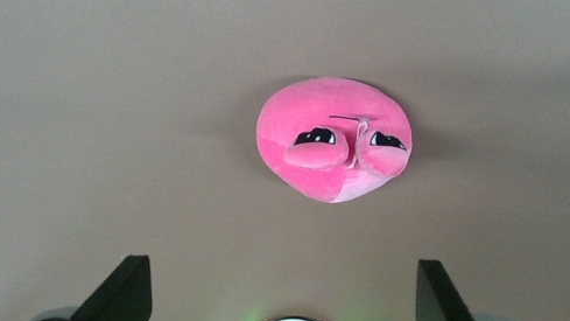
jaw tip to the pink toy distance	288 mm
